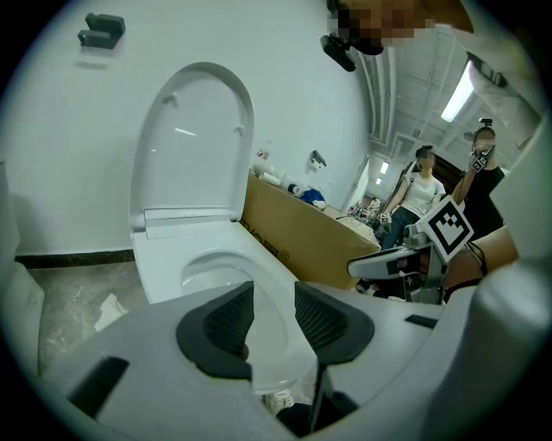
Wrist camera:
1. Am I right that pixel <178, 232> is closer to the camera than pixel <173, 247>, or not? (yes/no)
no
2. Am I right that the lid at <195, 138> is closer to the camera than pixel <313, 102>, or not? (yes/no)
yes
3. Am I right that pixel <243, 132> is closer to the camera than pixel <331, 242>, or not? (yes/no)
no
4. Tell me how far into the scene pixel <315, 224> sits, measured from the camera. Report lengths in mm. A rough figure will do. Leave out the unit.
384
